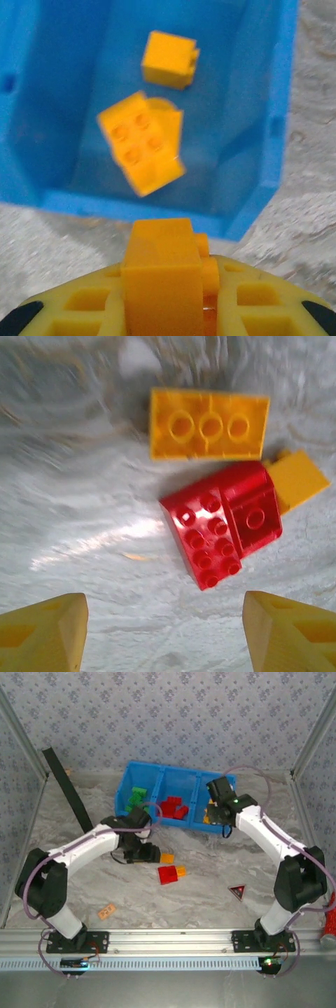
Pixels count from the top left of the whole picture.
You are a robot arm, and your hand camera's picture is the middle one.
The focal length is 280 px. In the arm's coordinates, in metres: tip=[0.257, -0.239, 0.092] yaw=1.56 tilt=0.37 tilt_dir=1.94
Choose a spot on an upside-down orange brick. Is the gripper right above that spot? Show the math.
Upside-down orange brick: pixel (209, 425)
Where the gripper would land: (119, 526)
Offset right in the picture ≈ 0.044 m
Offset up in the picture ≈ 0.056 m
Picture right, in the arm's axes = (cos(yaw), sin(yaw)) = (cos(1.56), sin(1.56)) = (0.011, 1.000)
Picture up, in the arm's axes = (-sin(yaw), cos(yaw)) = (-1.000, 0.011)
Move = offset right × picture right + offset up × picture up = 0.044 × (0.011, 1.000) + 0.056 × (-1.000, 0.011) = (-0.056, 0.045) m
Target = tip + move = (0.257, -0.239) + (-0.056, 0.045) = (0.201, -0.194) m
Distance to move = √((-0.056)² + 0.045²) = 0.072 m
Lined up (within 0.02 m)? 0.072 ≥ 0.02, so no
